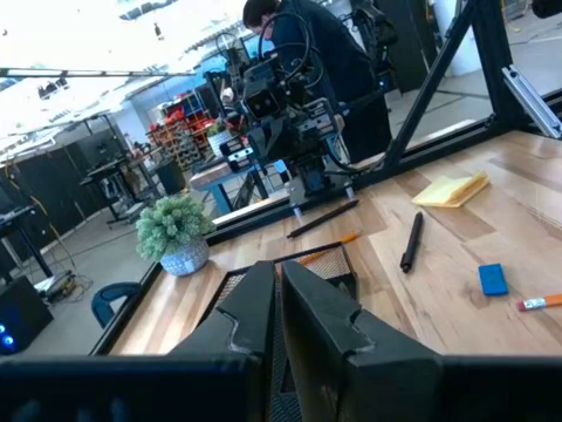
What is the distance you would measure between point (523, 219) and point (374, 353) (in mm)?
478

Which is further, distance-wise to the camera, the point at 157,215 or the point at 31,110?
the point at 31,110

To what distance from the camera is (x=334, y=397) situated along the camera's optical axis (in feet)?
0.210

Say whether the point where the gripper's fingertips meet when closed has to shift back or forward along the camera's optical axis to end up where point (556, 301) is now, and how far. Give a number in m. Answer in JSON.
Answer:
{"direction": "forward", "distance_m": 0.223}

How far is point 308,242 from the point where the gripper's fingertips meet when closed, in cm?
52.5

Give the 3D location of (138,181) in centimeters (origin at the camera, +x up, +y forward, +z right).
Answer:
(40.8, 503.8, -194.8)

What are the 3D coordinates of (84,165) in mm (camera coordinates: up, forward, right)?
(618, 4969, -2686)

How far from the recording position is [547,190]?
1.623 ft

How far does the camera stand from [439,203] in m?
0.560

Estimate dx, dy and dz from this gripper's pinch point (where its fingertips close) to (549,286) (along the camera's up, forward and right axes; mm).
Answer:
(-47, 244, 236)

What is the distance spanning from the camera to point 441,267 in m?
0.435

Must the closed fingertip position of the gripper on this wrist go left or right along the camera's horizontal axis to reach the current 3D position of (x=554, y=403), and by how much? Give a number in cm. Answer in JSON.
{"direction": "right", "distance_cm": 2.6}

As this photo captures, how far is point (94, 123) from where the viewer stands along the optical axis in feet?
15.828

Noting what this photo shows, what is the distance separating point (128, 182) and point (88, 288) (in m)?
1.728

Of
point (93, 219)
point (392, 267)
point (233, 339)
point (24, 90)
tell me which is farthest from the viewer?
point (93, 219)

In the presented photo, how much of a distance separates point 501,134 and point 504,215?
1.039ft

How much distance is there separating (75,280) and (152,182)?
1.612 metres

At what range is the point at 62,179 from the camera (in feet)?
15.772

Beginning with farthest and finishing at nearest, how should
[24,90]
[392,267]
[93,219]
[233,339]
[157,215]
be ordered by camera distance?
[93,219] > [24,90] > [157,215] > [392,267] > [233,339]

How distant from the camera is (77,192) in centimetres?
496.9

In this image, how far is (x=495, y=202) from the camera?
0.517m

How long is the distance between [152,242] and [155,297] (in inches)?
4.00

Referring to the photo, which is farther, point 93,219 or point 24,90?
point 93,219

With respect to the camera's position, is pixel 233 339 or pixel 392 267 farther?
pixel 392 267

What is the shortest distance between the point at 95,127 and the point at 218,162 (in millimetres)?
3644

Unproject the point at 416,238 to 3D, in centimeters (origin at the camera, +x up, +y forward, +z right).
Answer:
(-3.6, 50.4, 17.3)

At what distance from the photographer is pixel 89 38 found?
431.1 centimetres
